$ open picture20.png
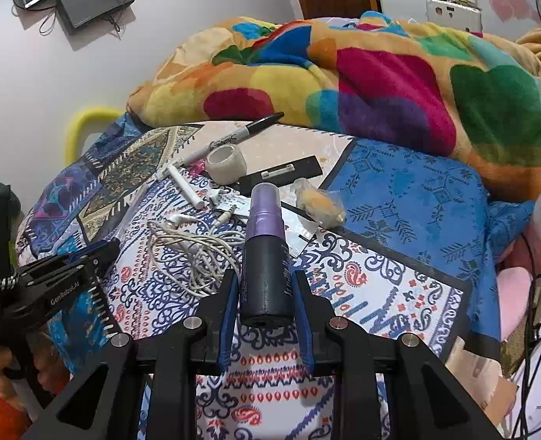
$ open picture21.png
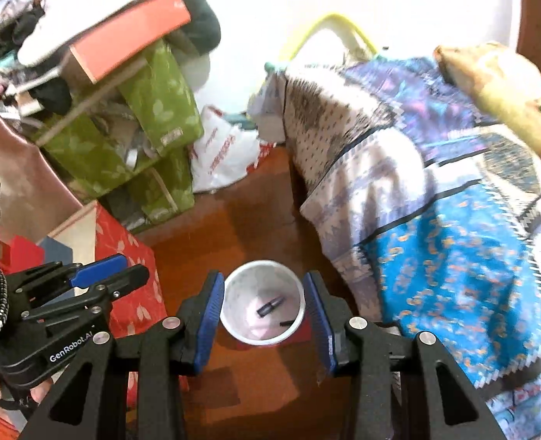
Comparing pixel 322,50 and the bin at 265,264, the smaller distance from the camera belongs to the bin at 265,264.
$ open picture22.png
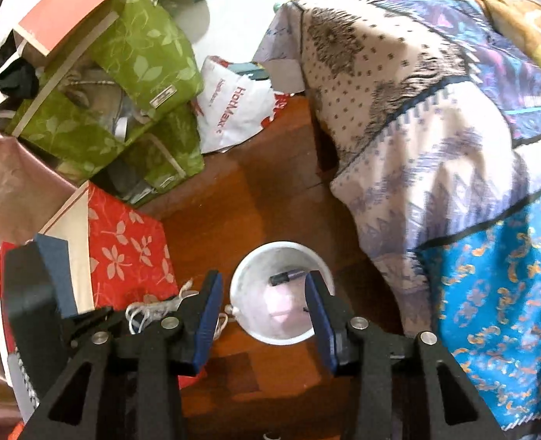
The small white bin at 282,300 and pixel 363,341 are 505 millimetres apart.
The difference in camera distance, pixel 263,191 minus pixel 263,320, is 197 millimetres.
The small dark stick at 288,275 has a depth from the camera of 562 millimetres.
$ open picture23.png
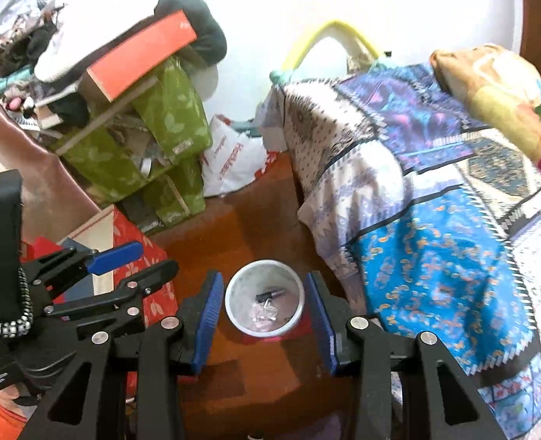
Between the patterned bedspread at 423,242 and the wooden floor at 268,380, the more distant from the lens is the wooden floor.
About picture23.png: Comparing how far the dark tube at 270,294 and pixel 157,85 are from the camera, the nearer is pixel 157,85.
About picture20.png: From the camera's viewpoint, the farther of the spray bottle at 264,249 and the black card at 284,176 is the black card.
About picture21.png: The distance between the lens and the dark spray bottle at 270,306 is 615 millimetres.
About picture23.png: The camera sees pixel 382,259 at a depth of 293 millimetres.
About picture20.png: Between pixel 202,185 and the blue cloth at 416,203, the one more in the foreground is the blue cloth at 416,203.
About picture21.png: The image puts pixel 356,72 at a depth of 348 millimetres.
